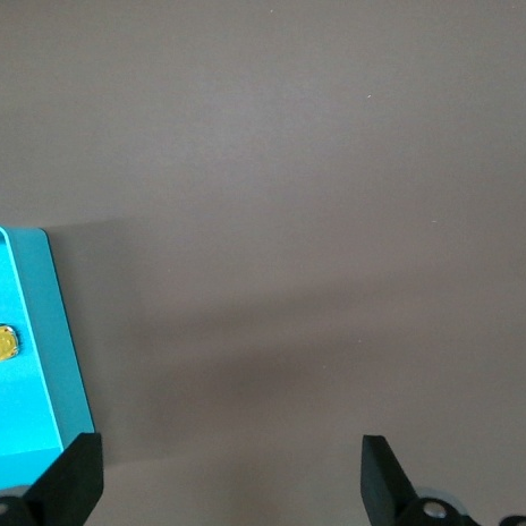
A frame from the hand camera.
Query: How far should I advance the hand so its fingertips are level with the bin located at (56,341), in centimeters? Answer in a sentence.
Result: Looking down the gripper's axis, the fingertips are behind the bin located at (56,341) by 37.0 centimeters.
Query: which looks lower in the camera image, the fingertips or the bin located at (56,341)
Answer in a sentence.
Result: The fingertips are lower in the camera image.
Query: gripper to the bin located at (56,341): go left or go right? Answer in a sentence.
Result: Relative to the end effector, the bin located at (56,341) falls on the left.
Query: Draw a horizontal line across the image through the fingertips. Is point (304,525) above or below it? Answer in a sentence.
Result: In the image, point (304,525) is below the fingertips.
